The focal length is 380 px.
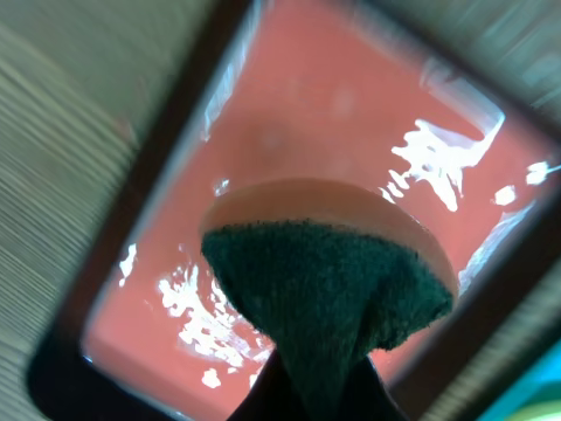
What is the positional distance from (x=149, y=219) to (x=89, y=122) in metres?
0.063

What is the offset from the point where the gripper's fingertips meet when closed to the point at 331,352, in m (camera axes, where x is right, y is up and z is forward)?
(0.001, 0.008, -0.026)

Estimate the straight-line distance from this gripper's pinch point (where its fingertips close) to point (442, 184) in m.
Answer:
0.130

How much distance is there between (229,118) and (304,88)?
0.137 ft

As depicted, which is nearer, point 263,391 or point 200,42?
point 263,391

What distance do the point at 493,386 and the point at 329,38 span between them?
8.63 inches

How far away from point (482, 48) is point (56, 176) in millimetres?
241

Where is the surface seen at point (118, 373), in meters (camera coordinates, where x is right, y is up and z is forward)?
(-0.101, -0.103, 0.248)

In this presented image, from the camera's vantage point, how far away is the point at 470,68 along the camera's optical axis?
0.176m

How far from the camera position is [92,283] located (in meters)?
0.236

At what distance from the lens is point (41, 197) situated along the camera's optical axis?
0.236 metres

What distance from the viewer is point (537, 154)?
0.585ft

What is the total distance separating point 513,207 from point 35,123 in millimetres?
265

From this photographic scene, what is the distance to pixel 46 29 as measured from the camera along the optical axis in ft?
0.700

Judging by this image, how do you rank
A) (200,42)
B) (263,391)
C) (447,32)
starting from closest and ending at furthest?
(263,391), (447,32), (200,42)

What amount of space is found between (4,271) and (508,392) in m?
0.318

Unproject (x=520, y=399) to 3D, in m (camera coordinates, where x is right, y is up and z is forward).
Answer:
(0.144, -0.113, 0.212)

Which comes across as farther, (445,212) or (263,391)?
(445,212)

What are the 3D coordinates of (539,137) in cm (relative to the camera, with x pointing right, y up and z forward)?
(13.0, 3.7, 17.7)

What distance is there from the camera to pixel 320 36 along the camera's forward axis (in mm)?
183

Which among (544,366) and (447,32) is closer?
(447,32)

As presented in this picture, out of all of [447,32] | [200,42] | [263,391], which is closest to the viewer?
[263,391]

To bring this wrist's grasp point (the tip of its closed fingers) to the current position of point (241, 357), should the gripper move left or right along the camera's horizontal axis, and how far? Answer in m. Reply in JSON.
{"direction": "left", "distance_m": 0.032}

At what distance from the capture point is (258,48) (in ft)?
0.620

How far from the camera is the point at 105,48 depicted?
21.0 centimetres

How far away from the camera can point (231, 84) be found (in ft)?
0.641

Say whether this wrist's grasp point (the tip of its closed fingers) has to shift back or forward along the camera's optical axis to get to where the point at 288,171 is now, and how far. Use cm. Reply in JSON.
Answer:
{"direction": "forward", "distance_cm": 10.7}
